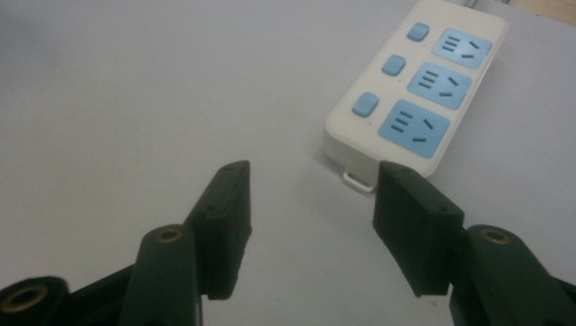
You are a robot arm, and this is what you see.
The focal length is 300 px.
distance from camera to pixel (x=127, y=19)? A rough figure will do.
12 in.

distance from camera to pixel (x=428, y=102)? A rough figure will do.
7 in.

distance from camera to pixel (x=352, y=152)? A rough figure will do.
7 in.

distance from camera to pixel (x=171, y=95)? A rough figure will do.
10 in.

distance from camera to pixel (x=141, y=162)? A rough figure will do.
8 in.

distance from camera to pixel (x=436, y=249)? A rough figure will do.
3 in.

